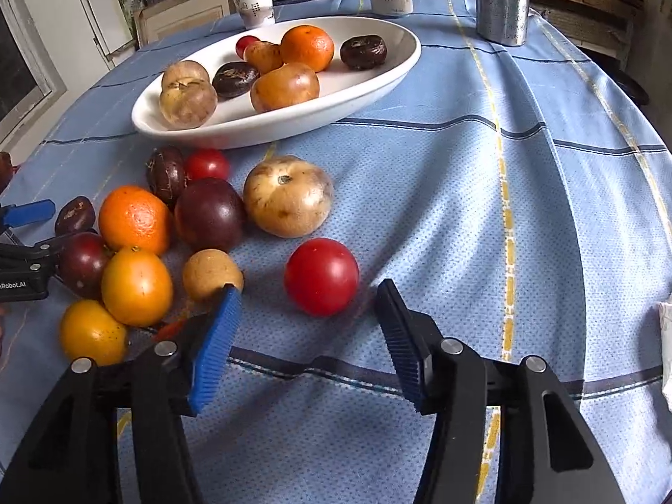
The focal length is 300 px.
Taking x to grow rightward, would the offset dx = x_centre - x_object for the purple plum be negative or positive?
A. negative
B. positive
B
Someone sharing the camera's viewpoint is told to glance toward the purple plum. With 12 o'clock straight ahead, should they glance nearer 9 o'clock or 3 o'clock?
A. 3 o'clock
B. 9 o'clock
B
Rebuilding this photo as paper cutout layers, should the red tomato @ x=322, y=275 be placed in front of the paper cup?
A. yes
B. no
A
